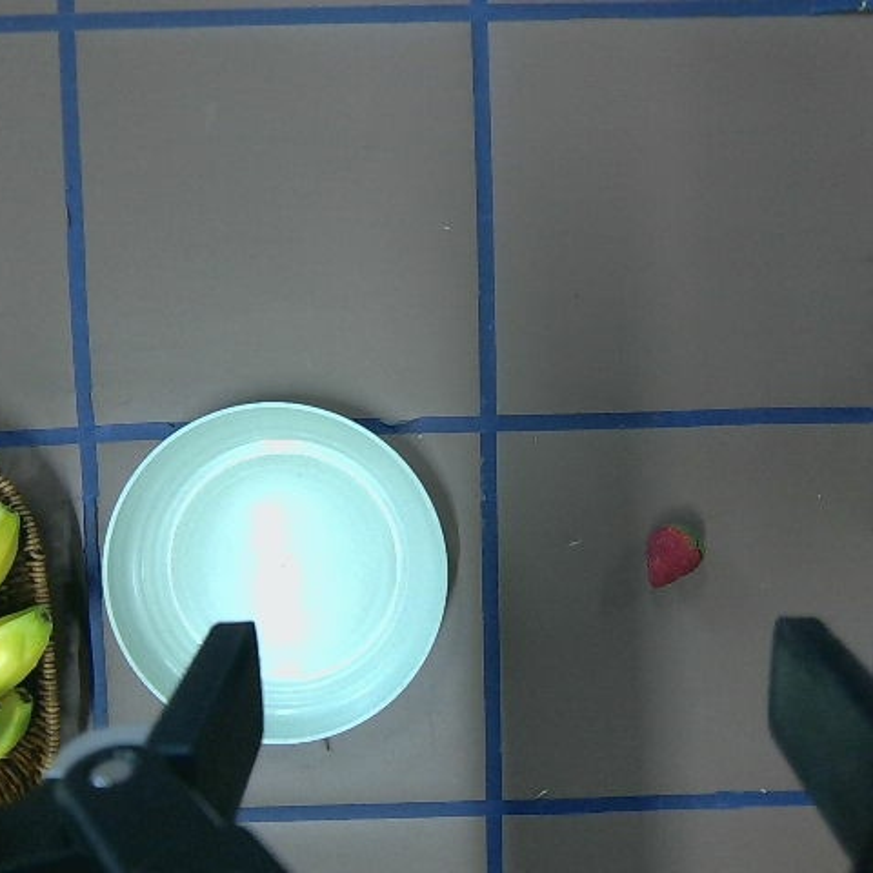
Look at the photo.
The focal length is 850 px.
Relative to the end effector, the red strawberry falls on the right.
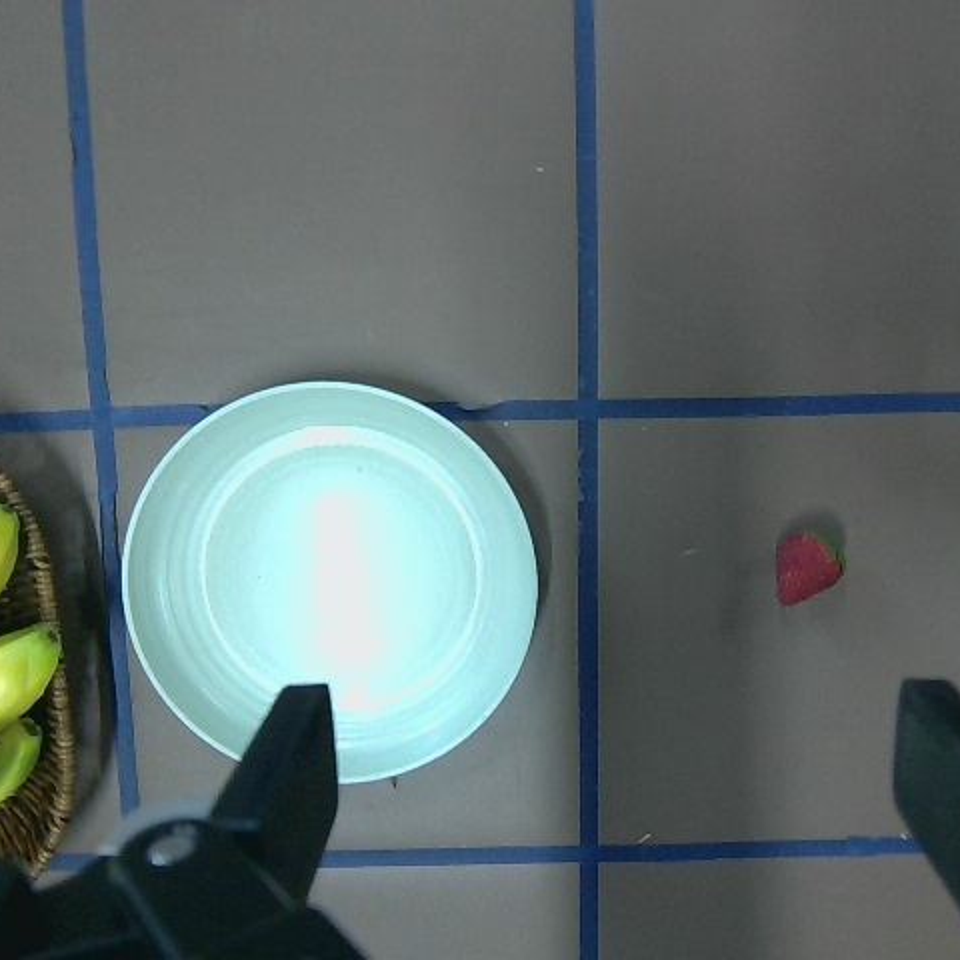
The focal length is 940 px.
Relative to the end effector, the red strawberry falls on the right.
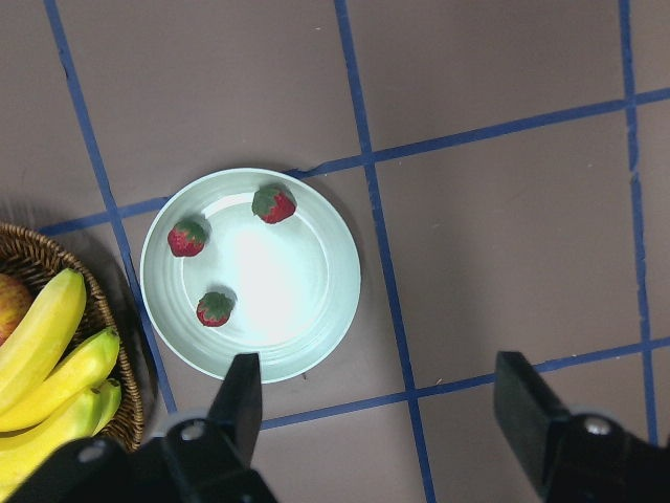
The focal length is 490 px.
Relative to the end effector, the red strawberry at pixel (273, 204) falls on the left.
